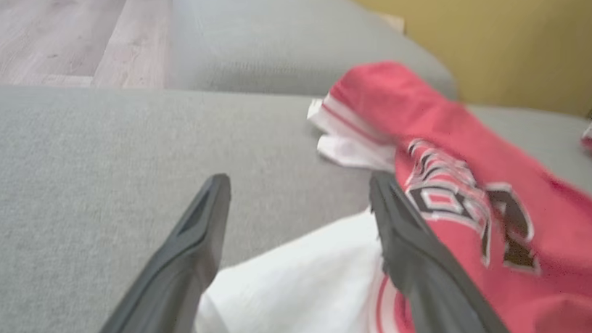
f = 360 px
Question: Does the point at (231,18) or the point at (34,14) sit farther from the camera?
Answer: The point at (34,14).

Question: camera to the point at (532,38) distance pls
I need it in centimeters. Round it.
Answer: 66 cm.

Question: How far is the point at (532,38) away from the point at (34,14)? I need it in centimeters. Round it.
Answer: 179 cm.

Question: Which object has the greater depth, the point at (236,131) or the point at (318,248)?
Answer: The point at (236,131).

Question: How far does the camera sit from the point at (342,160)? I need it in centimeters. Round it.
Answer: 31 cm.

